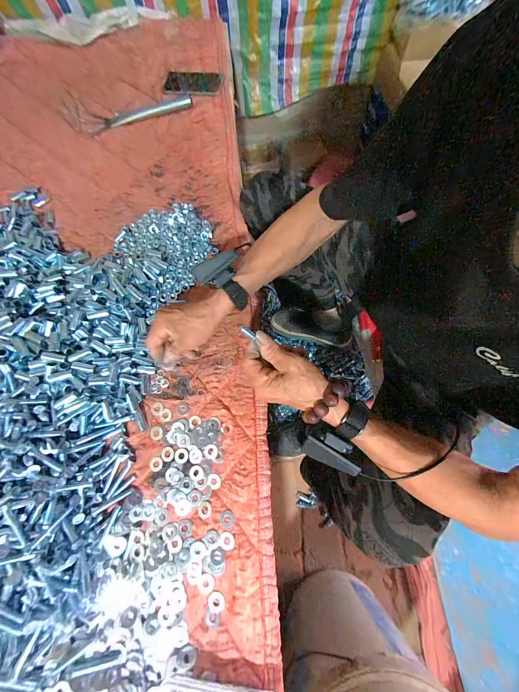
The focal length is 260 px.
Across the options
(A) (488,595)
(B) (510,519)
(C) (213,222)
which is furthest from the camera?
(A) (488,595)

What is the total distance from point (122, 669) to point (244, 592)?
16.2 centimetres

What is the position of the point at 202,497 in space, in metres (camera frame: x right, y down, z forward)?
(-0.086, 0.227, 0.387)

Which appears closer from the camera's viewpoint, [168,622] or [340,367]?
[168,622]

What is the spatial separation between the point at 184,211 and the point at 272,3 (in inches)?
29.28

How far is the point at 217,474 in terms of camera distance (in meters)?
0.40

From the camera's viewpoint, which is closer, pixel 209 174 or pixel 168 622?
pixel 168 622

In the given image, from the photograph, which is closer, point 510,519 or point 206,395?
point 510,519

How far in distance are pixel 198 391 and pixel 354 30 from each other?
125.6cm

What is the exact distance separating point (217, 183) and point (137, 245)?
22.9 cm

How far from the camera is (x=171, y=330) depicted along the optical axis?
1.233ft

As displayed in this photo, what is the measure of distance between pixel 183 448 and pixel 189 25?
1114 mm

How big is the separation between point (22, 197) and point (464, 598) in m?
1.52

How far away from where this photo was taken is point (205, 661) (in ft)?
1.07

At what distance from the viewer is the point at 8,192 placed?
22.03 inches

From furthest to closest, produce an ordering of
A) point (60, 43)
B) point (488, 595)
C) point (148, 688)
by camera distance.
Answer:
point (488, 595) > point (60, 43) > point (148, 688)

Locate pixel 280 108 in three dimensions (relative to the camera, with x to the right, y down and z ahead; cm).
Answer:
(8.3, -95.4, 103.8)

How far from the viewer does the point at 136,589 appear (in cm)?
35.1

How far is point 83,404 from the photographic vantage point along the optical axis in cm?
39.8

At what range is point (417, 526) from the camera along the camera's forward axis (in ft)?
1.03

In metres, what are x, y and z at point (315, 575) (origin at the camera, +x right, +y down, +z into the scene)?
(0.150, 0.618, 0.694)

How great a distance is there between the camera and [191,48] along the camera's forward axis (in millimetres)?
756

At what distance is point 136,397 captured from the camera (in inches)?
16.75
